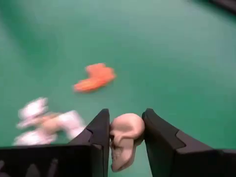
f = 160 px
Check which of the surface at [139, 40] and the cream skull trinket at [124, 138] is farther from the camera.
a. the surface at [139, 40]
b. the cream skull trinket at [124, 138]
a
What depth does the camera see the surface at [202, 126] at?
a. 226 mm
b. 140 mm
a
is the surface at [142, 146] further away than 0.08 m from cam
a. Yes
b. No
a
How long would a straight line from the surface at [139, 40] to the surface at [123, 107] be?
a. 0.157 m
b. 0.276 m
a
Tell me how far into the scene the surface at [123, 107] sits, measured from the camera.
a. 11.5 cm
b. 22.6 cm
b
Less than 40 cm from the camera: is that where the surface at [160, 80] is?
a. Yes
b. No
a
